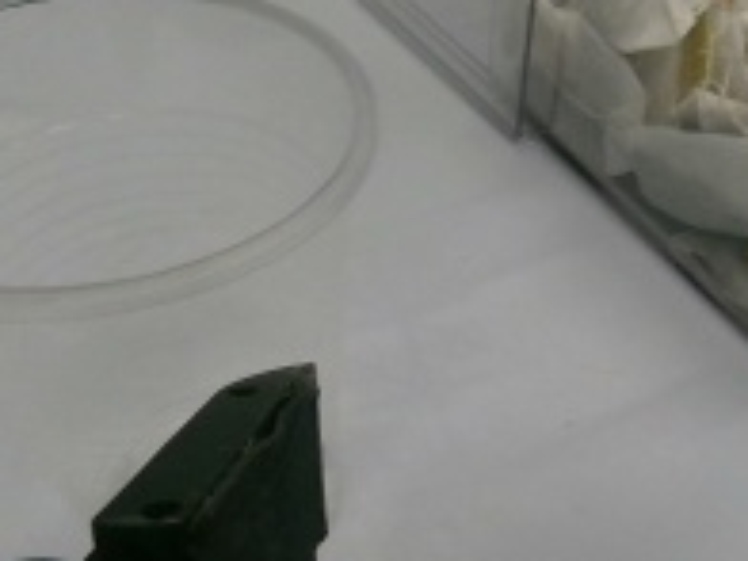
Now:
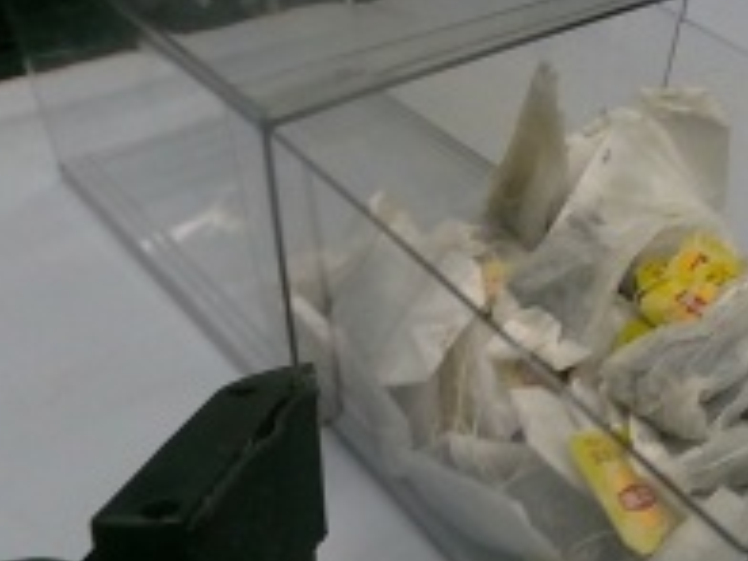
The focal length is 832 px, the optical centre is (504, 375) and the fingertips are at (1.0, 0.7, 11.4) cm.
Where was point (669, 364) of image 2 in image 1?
out of view
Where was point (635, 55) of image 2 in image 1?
out of view
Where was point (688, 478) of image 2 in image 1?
out of view
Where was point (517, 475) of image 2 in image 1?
out of view
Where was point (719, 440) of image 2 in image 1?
out of view
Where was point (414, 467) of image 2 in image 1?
[642, 146]
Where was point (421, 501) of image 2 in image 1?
[637, 196]
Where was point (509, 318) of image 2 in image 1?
out of view
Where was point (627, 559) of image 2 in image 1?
out of view
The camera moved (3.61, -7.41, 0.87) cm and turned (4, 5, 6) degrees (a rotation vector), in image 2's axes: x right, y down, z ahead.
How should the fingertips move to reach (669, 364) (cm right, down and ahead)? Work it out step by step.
In image 1: out of view, so can't triangulate
Depth by eye: about 20.3 cm
Right of the camera = (x - centre x) * depth / focal length = (669 - 504) * 20.3 / 832 = 4.0 cm
Down from the camera = (y - centre y) * depth / focal length = (364 - 375) * 20.3 / 832 = -0.3 cm
From the fingertips = (right, down, depth) - fingertips = (4.0, -0.3, 20.3) - (1.0, 0.7, 11.4) = (3.0, -1.0, 8.9) cm
Is that point where the fingertips would close? no
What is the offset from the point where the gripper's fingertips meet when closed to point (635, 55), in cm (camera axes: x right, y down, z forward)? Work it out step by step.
In image 1: out of view, so can't triangulate
Depth by eye: about 26.5 cm
Right of the camera = (x - centre x) * depth / focal length = (635 - 504) * 26.5 / 832 = 4.2 cm
Down from the camera = (y - centre y) * depth / focal length = (55 - 375) * 26.5 / 832 = -10.2 cm
From the fingertips = (right, down, depth) - fingertips = (4.2, -10.2, 26.5) - (1.0, 0.7, 11.4) = (3.2, -10.9, 15.1) cm
Is that point where the fingertips would close? no
